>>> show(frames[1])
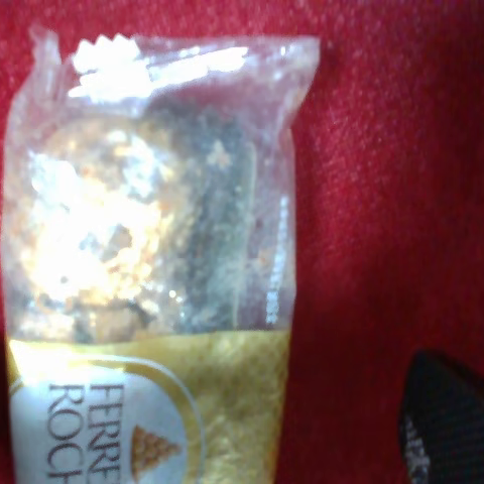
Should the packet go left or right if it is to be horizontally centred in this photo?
right

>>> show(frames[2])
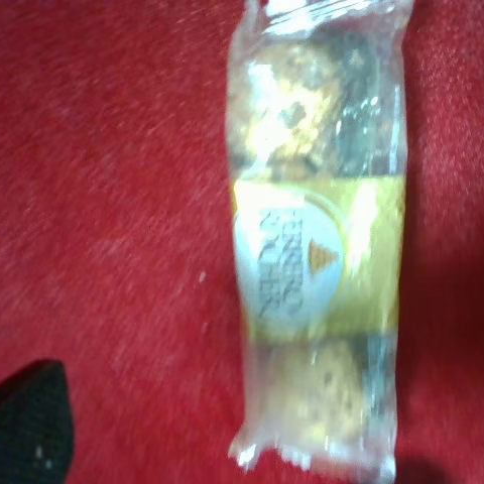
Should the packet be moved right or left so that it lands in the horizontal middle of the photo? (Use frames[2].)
left

